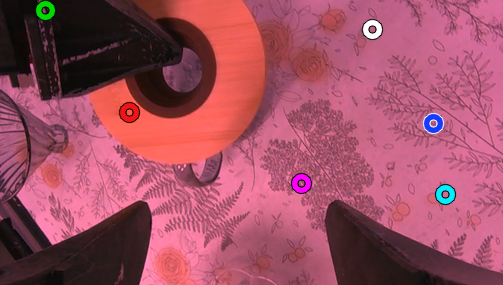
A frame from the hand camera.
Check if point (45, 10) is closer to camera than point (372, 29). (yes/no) Yes.
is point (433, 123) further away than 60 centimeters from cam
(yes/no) No.
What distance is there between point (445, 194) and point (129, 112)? About 25 centimeters.
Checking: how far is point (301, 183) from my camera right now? About 32 centimeters.
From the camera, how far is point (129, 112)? About 24 centimeters.
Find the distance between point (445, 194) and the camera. About 29 centimeters.
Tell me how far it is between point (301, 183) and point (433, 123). About 12 centimeters.
